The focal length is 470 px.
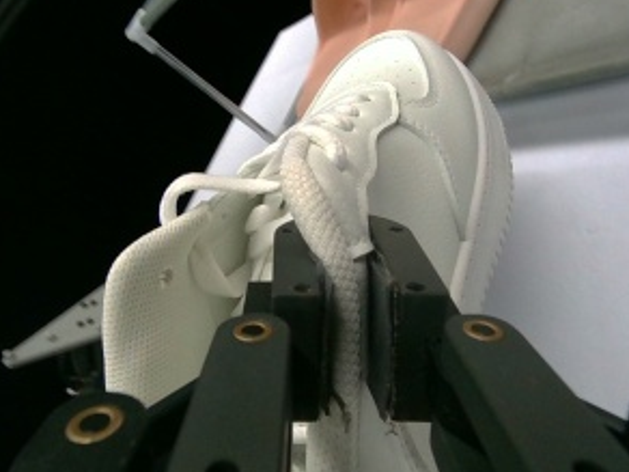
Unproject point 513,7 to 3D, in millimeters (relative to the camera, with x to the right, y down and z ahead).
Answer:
(146, -168, 344)

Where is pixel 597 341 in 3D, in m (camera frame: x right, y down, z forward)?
(0.121, 0.045, 0.204)

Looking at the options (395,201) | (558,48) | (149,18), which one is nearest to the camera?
(395,201)

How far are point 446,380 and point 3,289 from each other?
1.233 metres

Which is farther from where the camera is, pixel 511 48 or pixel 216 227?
pixel 511 48

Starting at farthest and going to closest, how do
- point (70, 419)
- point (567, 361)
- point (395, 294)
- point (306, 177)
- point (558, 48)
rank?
point (558, 48)
point (567, 361)
point (306, 177)
point (395, 294)
point (70, 419)

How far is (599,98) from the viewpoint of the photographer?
0.259 m

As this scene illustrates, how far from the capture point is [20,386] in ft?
3.556

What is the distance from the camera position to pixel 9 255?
105.6cm

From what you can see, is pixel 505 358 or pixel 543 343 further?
pixel 543 343

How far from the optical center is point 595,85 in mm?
265

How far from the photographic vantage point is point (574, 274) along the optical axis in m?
0.224

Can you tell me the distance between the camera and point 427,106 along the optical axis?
6.60 inches

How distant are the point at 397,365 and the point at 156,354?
8.2 cm

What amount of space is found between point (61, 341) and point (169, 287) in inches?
9.68

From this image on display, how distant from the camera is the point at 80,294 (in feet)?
3.773

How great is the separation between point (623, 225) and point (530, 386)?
0.198 metres

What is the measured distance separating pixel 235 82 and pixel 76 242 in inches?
24.16

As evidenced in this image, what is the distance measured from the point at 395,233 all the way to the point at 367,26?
390mm

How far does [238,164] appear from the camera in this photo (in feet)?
1.926

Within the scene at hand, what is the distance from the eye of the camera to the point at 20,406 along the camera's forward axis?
1.085 meters

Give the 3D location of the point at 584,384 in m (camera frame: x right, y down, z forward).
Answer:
(0.113, 0.062, 0.200)

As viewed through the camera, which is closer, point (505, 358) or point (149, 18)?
point (505, 358)
